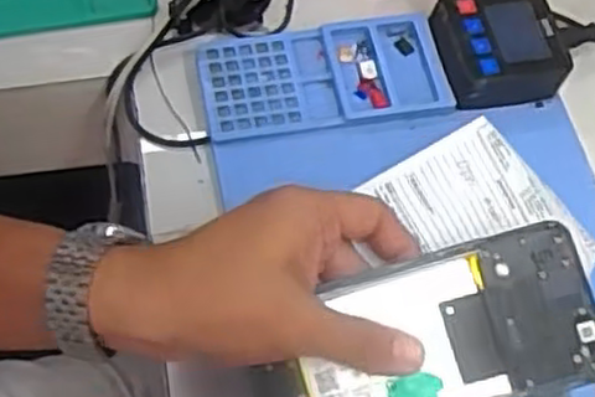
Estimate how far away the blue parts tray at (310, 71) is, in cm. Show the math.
Edges: (201, 95), (440, 61)
Actual size ≈ 15.0 cm
Apparent size = √((440 - 201)² + (95 - 61)²) = 241 px
Focal length ≈ 860 px
Depth = focal length × actual size / apparent size = 860 × 15.0 / 241 = 53.5 cm
